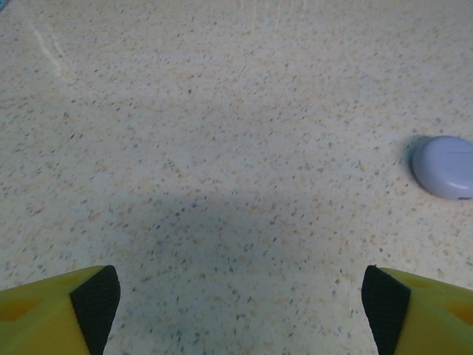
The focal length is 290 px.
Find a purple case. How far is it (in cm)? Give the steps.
Position in the image: (446, 166)
Endpoints: (440, 136), (440, 197)
Apparent span = 197 - 136 = 61 px
Actual span ≈ 4.4 cm
Distance from the camera = focal length * actual span / apparent span = 290 * 4.4 / 61 = 20.9 cm
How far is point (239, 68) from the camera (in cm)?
26.8
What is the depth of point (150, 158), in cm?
21.5
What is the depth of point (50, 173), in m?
0.208
